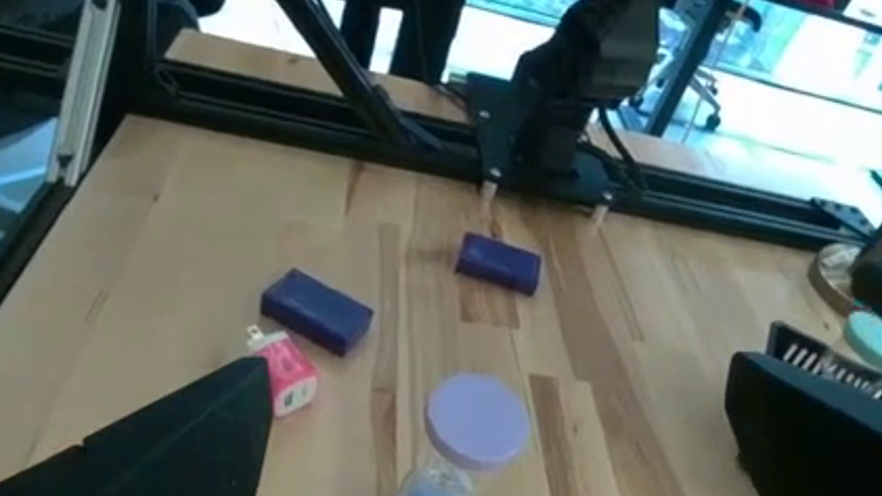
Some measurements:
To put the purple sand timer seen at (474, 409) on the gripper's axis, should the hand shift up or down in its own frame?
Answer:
Down.
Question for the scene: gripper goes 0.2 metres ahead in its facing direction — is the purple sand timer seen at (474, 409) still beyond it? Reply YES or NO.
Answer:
NO.
